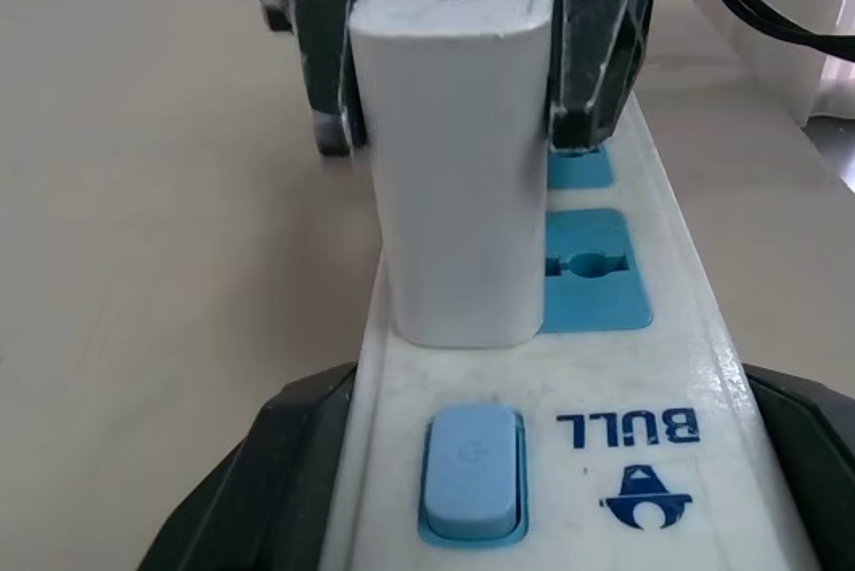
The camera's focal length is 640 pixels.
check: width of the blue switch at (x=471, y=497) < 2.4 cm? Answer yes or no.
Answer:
yes
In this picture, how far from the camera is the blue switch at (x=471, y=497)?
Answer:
Estimated at 7.2 cm.
